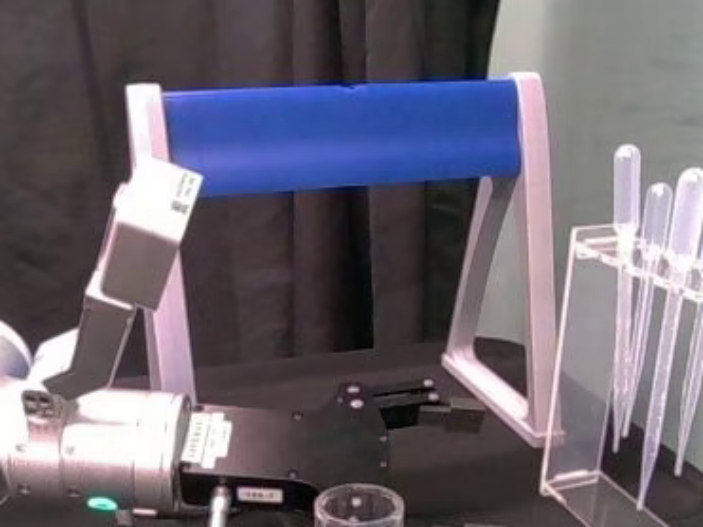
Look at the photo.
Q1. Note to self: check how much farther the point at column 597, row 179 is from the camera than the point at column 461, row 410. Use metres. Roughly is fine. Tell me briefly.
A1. Around 0.73 m deeper.

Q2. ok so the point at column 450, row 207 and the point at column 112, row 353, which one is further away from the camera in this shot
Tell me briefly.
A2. The point at column 450, row 207, it's more distant.

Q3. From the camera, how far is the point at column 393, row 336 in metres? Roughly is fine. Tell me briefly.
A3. 0.94 m or so.

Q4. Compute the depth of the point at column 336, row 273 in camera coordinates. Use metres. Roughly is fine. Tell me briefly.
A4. The depth is 1.04 m.

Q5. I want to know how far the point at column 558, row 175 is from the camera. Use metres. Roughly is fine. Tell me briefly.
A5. I'd say 1.21 m.

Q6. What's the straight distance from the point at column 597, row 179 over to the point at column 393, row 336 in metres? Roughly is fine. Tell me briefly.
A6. Best guess: 0.41 m.

